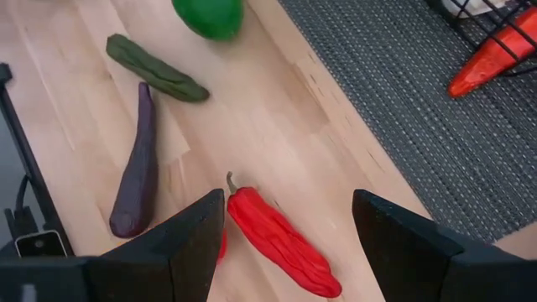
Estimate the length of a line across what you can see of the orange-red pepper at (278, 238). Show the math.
Real size ≈ 3.5 cm
Edge pixels: (263, 254), (291, 226)
Apparent size = √((291 - 263)² + (254 - 226)²) = 40 px
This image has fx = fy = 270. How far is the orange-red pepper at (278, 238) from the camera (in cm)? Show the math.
Distance = focal length · real size / apparent size = 270 · 3.5 / 40 = 23.6 cm
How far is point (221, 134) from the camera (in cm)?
29.2
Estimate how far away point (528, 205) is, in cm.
22.2
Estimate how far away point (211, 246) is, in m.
0.086
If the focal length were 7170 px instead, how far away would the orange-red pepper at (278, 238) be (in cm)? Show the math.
Distance = focal length · real size / apparent size = 7170 · 3.5 / 40 = 627.4 cm
